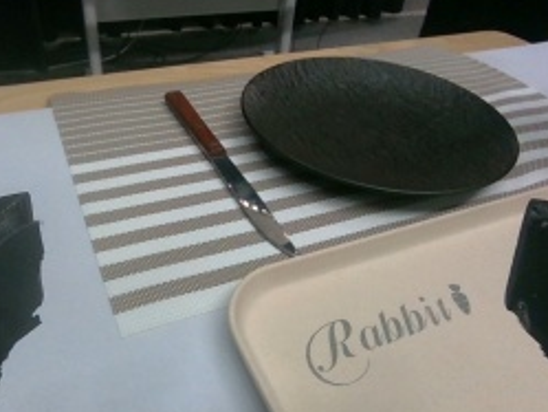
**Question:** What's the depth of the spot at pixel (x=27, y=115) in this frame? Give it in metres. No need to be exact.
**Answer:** Somewhere near 0.37 metres.

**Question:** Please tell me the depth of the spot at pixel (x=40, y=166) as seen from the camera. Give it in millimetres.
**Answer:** About 316 millimetres from the camera.

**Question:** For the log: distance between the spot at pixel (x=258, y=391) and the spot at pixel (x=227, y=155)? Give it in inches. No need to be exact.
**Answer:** About 7 inches.

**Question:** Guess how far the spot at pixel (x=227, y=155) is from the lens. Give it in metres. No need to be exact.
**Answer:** About 0.35 metres.

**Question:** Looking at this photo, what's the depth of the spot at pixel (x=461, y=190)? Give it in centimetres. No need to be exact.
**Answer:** I'd estimate 31 centimetres.

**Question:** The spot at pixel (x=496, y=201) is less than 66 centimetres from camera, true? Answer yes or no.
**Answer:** Yes

